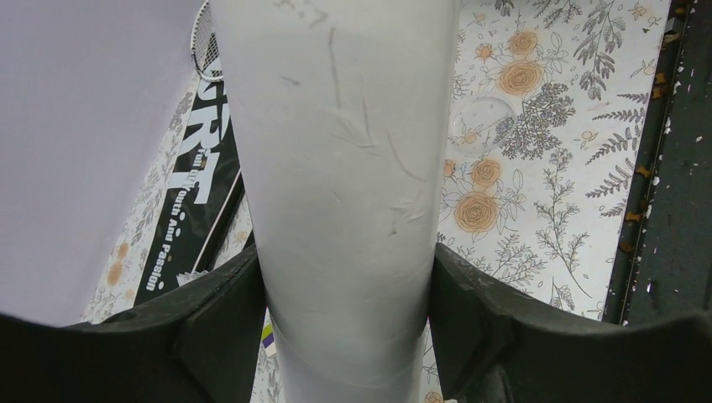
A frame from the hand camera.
Question: Nearer to camera: the spot at 223,43, or the spot at 86,162?
Answer: spot at 223,43

Question: Nearer to camera: the spot at 248,302, or the spot at 371,150?
Answer: spot at 371,150

Question: Nearer to camera: the spot at 552,235, or the spot at 19,58?
Answer: spot at 552,235

Question: Need depth of the spot at 245,55 from the camera. Report lengths in cm.
Answer: 7.6

Question: Calculate the distance from the spot at 223,43 to the spot at 19,58. Report lengths in cm.
Answer: 64.1

